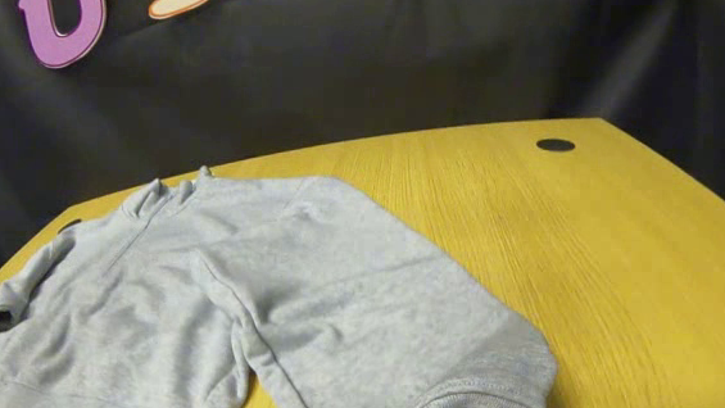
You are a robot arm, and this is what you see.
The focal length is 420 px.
Input: Next, the distance between the surface at (448, 180) and the wooden table at (696, 313).
Output: 12.6 inches
Input: Tell me by how much the grey sweatshirt at (144, 326) is farther from the camera than the wooden table at (696, 313).
Output: 4.0 inches
Input: what depth is the surface at (448, 180) at
Output: 18.9 inches
Input: camera to the surface at (719, 155) distance pls
Output: 22.2 inches
Input: Of the surface at (136, 205) and the surface at (172, 266), which has the smaller depth?
Output: The surface at (172, 266)
Input: which is nearer, the surface at (145, 27) or the surface at (630, 400)
Output: The surface at (630, 400)
